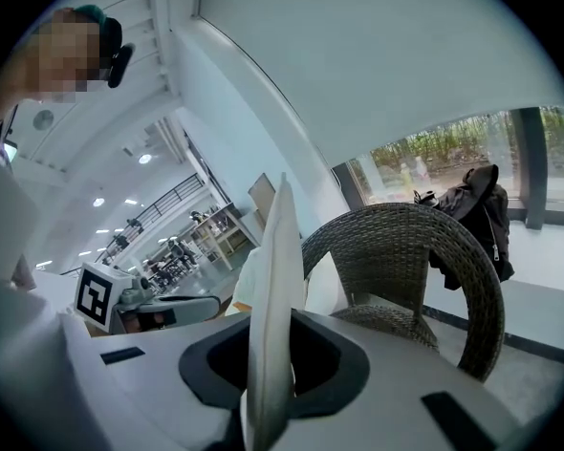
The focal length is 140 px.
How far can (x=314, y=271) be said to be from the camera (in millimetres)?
845

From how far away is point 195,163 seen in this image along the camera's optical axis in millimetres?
5455

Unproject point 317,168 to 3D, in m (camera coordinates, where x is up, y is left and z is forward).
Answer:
(0.338, -0.212, 0.817)

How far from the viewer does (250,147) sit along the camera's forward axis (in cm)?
96.3

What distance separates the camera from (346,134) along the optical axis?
59.8 centimetres

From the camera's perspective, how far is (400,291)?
0.319 metres

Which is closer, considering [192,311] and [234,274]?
[192,311]

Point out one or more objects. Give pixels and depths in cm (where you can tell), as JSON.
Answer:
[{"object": "cushion", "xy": [277, 274]}, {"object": "chair", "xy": [404, 267], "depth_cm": 29.6}]

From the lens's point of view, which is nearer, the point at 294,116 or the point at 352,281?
the point at 352,281

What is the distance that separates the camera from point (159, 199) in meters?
5.315

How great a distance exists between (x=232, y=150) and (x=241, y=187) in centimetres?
58.6

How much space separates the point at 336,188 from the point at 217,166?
2.063 meters

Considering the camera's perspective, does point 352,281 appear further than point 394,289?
Yes

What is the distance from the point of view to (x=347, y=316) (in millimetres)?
443

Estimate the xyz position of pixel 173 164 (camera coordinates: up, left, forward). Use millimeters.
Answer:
(2881, 4962, 5475)

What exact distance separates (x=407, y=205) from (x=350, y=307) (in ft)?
1.332

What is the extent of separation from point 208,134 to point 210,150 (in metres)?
0.409

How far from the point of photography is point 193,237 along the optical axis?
3.109 meters
